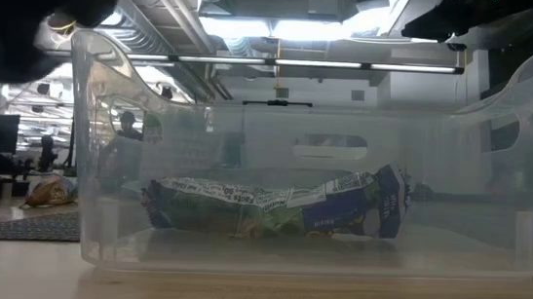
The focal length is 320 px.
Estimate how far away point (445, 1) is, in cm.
48.1
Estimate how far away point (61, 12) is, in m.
0.297
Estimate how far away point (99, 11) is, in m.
0.300
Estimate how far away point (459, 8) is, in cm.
46.9
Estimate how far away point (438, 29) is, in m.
0.492
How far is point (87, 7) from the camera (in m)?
0.296
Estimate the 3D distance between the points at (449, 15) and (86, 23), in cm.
47.9
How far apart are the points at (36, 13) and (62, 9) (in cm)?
7.3
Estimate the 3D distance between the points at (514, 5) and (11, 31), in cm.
60.7
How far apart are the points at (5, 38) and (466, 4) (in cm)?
51.7
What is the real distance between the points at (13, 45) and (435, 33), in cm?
55.2
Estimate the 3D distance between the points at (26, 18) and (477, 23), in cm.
56.4
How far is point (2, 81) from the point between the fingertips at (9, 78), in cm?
0.5
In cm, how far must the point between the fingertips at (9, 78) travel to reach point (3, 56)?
1.6
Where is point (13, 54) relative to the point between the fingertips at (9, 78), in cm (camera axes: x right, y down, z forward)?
0.6, -1.6, -0.3
